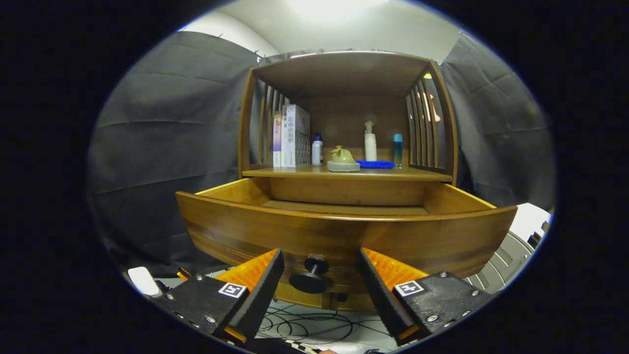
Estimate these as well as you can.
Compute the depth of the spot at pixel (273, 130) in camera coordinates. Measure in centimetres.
around 54.7 centimetres
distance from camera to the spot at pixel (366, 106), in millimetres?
around 609 millimetres
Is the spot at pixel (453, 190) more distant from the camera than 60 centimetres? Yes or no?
no
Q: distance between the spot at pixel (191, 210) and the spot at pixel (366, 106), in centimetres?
around 73.3 centimetres
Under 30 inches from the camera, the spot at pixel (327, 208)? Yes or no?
yes
